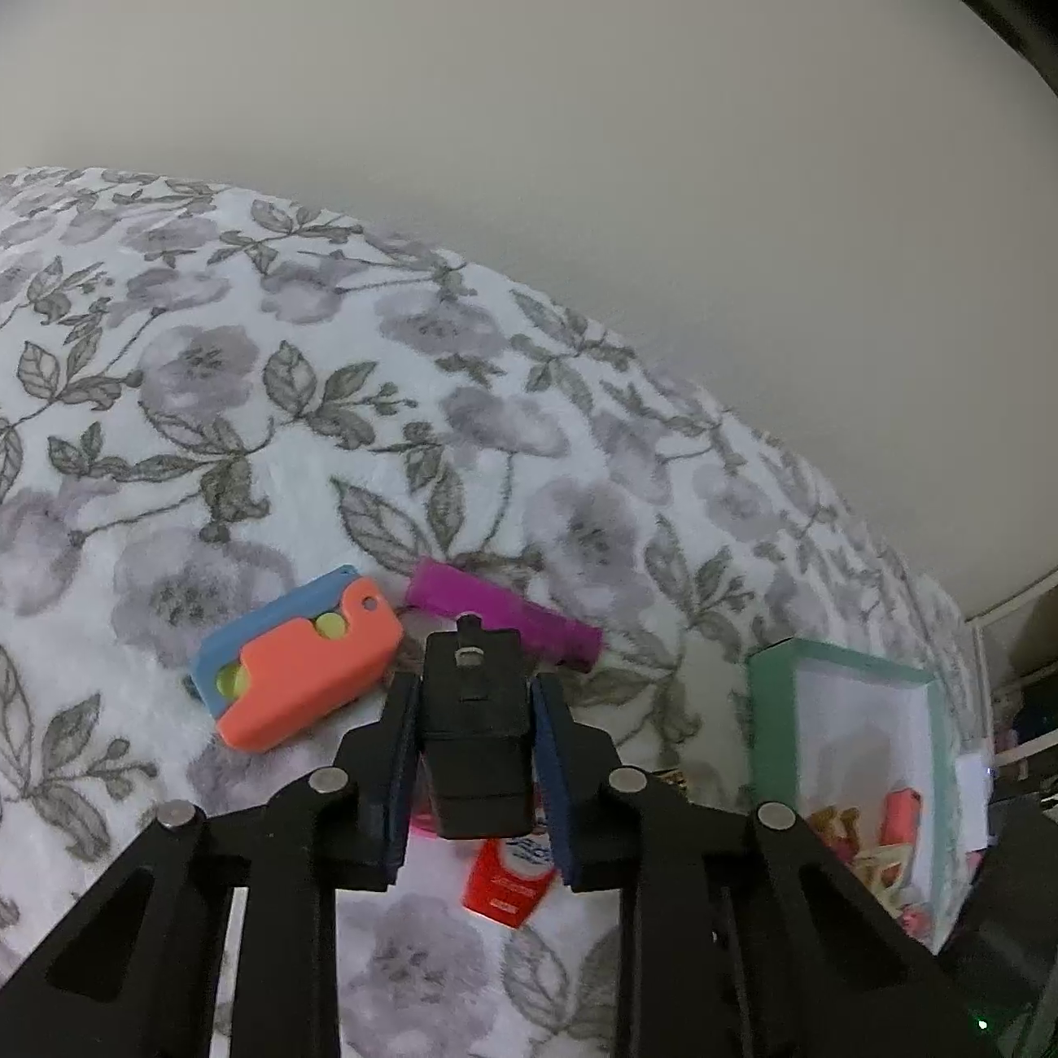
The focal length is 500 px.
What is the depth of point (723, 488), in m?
0.283
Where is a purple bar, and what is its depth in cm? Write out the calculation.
Position in the image: (443, 589)
Opposite edges: (412, 578), (599, 652)
Apparent span = sqrt((599 - 412)^2 + (652 - 578)^2) = 201 px
Actual span ≈ 8.0 cm
Distance = focal length * actual span / apparent span = 500 * 8.0 / 201 = 19.9 cm
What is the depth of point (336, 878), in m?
0.064
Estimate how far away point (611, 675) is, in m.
0.201
